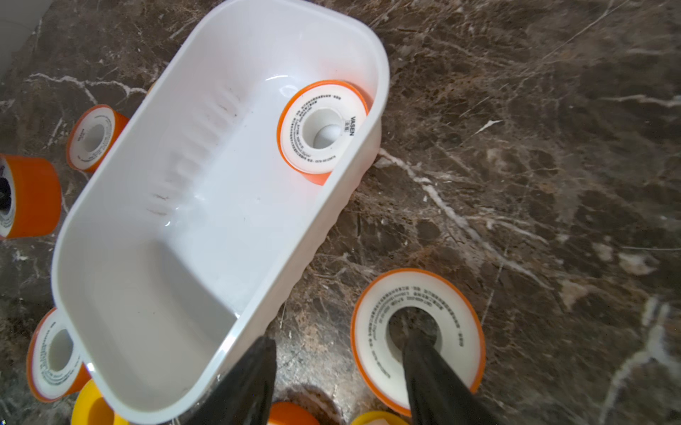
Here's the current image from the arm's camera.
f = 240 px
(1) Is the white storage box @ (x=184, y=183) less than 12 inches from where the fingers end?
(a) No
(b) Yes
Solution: (b)
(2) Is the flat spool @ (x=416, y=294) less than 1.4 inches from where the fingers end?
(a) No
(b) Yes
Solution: (a)
